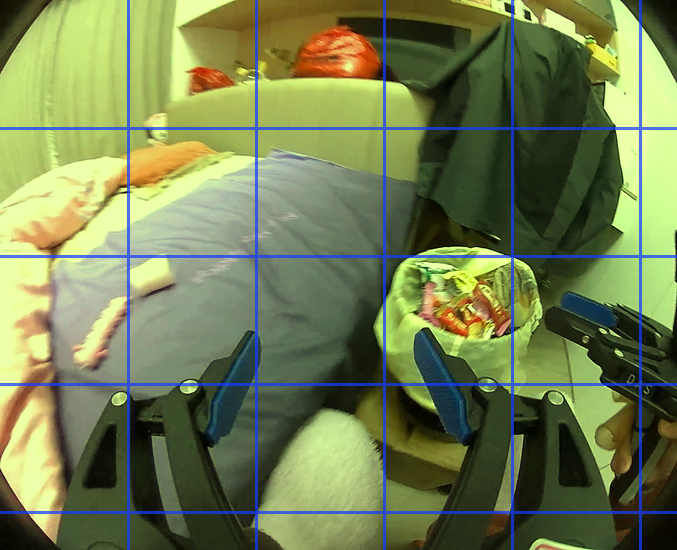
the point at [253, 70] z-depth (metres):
1.150
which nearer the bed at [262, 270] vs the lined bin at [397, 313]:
lined bin
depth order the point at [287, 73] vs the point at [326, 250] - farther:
point at [287, 73]
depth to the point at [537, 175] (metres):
0.443
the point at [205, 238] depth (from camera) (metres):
0.463
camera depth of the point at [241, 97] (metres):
0.894
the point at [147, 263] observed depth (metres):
0.338
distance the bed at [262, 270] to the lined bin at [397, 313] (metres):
0.211
